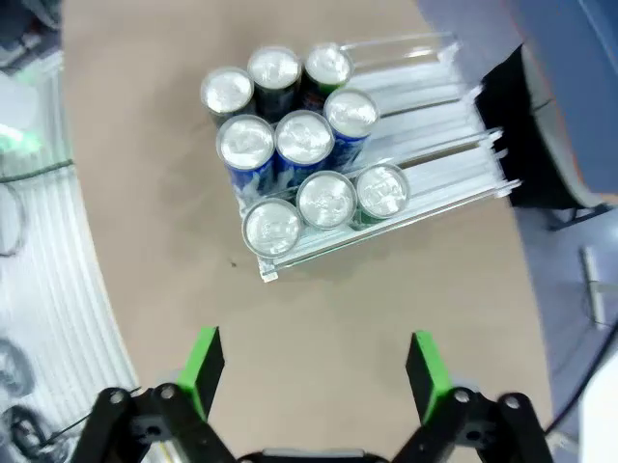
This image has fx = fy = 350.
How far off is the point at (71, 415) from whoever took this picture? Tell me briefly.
Roughly 518 millimetres.
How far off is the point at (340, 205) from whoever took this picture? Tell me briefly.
Roughly 305 millimetres.
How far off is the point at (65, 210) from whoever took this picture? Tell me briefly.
Roughly 537 millimetres.
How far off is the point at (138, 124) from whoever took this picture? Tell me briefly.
Roughly 431 millimetres.
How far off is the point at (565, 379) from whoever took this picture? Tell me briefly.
Roughly 1416 millimetres.
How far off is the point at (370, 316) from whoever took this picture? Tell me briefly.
Roughly 441 millimetres.
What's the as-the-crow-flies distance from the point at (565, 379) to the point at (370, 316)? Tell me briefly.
About 1778 millimetres apart.
